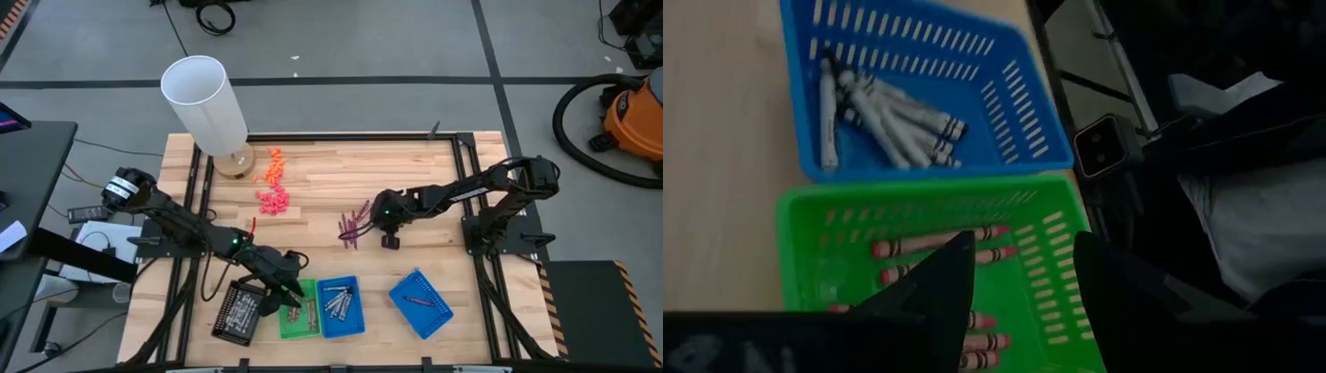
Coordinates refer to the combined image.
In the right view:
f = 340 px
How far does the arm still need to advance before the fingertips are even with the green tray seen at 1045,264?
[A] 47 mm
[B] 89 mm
[B]
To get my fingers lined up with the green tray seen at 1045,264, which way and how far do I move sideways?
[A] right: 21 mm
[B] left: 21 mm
[A]
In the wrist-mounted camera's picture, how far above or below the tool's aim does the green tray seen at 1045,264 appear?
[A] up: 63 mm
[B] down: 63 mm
[B]
